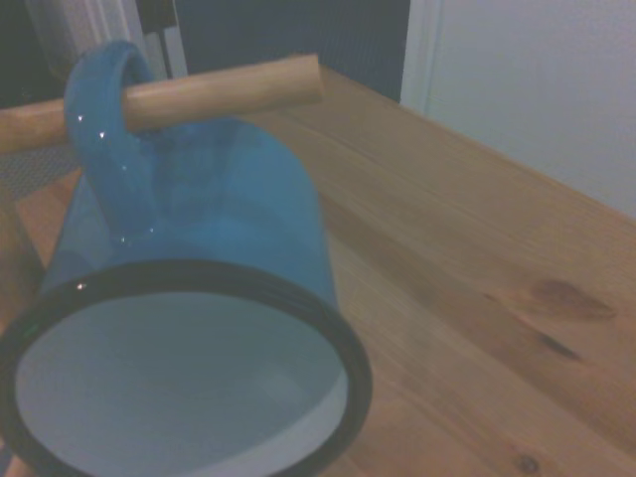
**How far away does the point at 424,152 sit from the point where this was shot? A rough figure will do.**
49 cm

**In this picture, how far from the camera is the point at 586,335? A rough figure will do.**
37 cm

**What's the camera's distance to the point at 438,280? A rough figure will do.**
40 cm

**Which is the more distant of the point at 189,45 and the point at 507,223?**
The point at 189,45

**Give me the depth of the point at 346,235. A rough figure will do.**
43 cm

